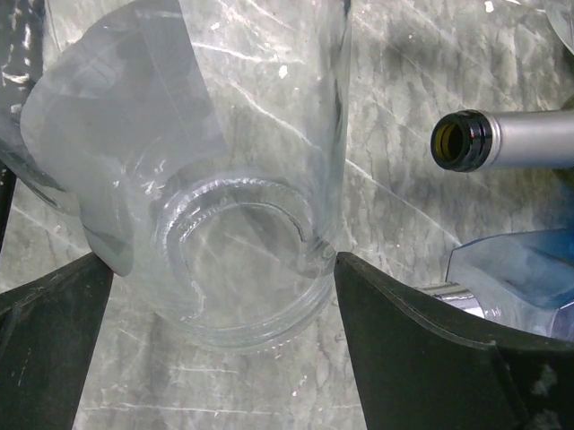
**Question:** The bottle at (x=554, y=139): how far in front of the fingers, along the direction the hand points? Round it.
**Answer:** 6 centimeters ahead.

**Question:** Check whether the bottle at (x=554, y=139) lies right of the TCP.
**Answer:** yes

